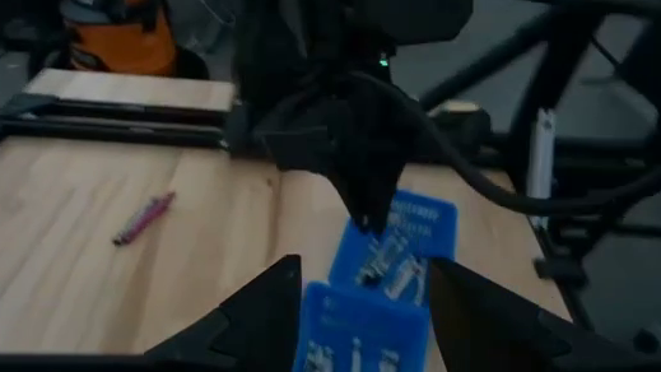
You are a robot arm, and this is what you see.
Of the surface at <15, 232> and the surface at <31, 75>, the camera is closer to the surface at <15, 232>.
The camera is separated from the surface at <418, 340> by 35 centimeters.
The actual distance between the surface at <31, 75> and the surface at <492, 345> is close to 228 centimeters.
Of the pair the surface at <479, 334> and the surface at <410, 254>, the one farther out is the surface at <410, 254>.
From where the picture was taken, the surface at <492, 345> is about 7 centimeters away.
